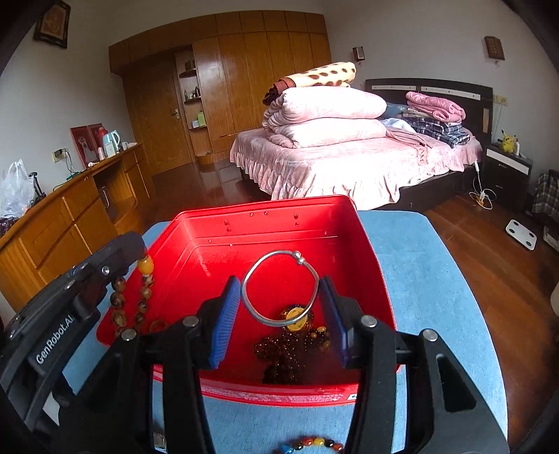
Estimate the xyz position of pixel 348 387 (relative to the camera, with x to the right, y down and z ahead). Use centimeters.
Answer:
(3.8, 8.6, 9.0)

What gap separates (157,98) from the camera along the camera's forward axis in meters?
2.675

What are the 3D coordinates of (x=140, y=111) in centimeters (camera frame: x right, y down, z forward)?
(-236.7, -200.3, 267.7)

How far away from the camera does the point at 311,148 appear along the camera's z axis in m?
0.973

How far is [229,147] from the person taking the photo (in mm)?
3086

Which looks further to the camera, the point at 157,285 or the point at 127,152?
the point at 127,152

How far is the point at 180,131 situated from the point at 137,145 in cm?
153.0

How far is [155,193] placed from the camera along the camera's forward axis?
2195 millimetres

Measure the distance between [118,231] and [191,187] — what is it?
1.347 metres

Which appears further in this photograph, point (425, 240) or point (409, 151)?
point (409, 151)

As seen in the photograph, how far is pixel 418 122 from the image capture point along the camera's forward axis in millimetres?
1222

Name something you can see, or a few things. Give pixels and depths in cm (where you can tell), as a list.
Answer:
- silver bangle (279,290)
- red box (367,265): 18.1 cm

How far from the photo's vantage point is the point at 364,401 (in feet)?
0.127

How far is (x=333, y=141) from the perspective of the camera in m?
1.006

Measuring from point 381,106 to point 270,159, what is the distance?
0.738 meters

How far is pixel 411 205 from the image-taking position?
1.071 meters

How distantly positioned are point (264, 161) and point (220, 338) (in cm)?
126.5

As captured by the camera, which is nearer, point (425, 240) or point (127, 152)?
point (425, 240)
